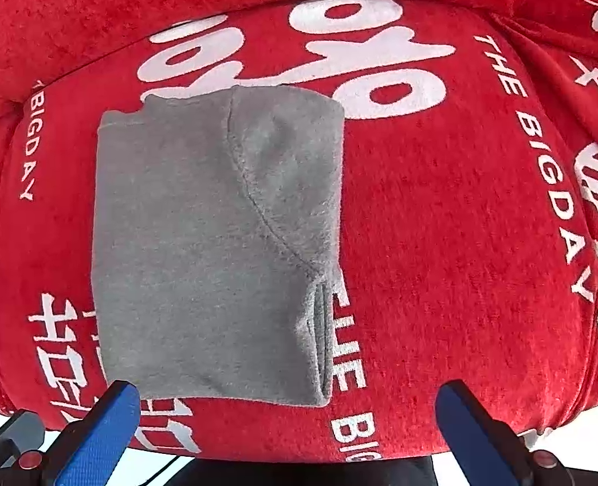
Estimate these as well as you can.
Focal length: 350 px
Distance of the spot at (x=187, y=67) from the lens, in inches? Somewhere near 14.5 in.
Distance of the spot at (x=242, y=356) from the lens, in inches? Somewhere near 10.3 in.
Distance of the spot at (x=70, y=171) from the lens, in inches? Somewhere near 14.3 in.
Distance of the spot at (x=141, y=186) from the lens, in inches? Somewhere near 11.1 in.
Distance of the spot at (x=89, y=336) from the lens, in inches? Somewhere near 12.6 in.
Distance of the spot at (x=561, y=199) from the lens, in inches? Somewhere near 11.7 in.
